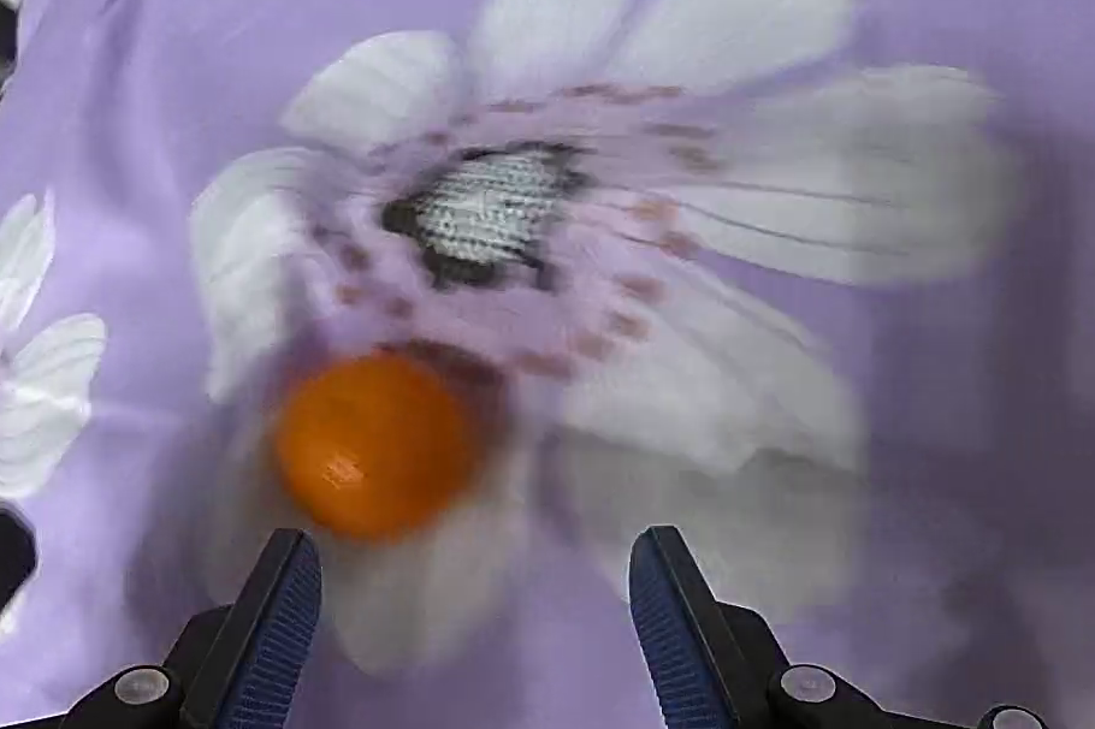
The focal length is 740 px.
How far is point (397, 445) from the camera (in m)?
0.159
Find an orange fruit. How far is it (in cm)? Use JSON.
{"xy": [372, 444], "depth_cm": 15.9}
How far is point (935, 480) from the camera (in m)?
0.135
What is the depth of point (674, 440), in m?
0.165
